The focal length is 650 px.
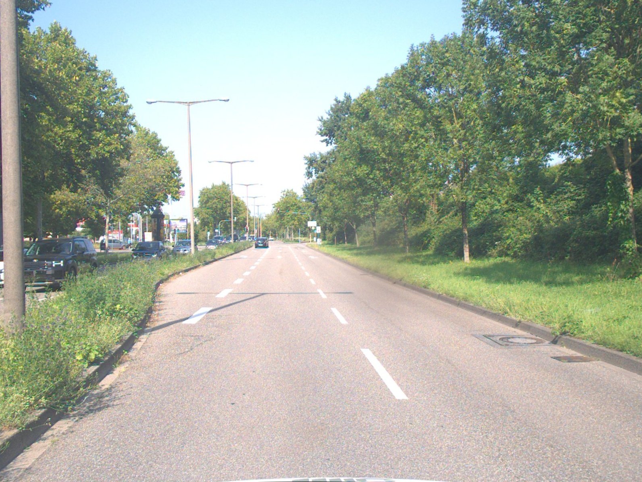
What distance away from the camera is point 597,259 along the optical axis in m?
22.2

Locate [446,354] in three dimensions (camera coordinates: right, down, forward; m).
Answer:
(1.70, 1.47, 8.84)

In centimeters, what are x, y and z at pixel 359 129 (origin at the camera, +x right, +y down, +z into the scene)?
(259, -709, 4353)

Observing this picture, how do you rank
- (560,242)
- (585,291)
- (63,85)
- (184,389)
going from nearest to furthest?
(184,389) < (585,291) < (560,242) < (63,85)

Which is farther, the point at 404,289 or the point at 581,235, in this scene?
the point at 581,235

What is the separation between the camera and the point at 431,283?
1987 cm

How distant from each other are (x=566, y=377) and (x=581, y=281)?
1105 centimetres

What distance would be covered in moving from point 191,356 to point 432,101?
22569 mm

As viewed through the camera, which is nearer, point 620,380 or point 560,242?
point 620,380

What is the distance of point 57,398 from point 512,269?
64.9 feet

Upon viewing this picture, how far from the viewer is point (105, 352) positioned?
7700mm

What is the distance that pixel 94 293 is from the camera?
376 inches

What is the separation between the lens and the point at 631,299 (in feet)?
39.5

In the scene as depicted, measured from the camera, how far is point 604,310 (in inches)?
422

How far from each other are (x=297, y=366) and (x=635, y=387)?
151 inches

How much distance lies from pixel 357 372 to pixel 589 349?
3.57 meters

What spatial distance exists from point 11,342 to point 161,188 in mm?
52687

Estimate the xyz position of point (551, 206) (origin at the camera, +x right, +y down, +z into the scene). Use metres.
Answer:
(10.16, -1.43, 28.69)

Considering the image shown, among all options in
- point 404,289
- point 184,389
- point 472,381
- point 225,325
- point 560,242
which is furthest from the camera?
point 560,242

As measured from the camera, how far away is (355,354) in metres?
8.94

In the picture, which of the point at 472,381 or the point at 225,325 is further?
the point at 225,325

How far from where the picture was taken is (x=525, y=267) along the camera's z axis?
22.8 meters

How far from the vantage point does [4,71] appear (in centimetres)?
723
